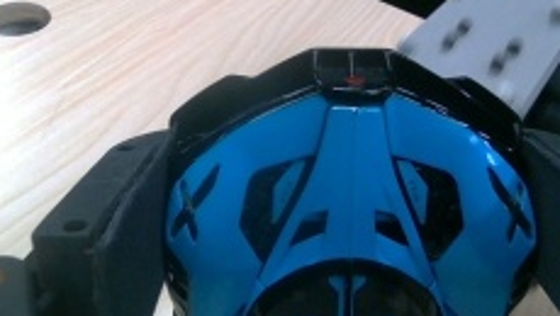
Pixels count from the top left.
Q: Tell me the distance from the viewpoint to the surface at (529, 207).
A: 8.4 centimeters
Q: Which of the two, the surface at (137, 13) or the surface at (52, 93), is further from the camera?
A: the surface at (137, 13)
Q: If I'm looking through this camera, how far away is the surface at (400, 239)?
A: 8.1 centimeters
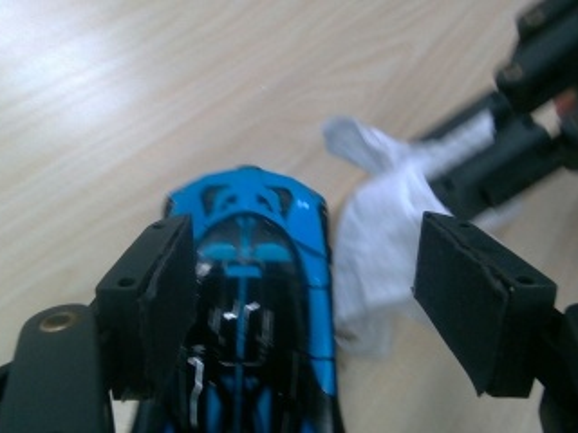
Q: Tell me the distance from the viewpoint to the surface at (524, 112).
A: 12.7 centimeters
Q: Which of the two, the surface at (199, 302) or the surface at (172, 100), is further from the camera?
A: the surface at (172, 100)
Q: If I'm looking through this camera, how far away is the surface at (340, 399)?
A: 14.3 centimeters
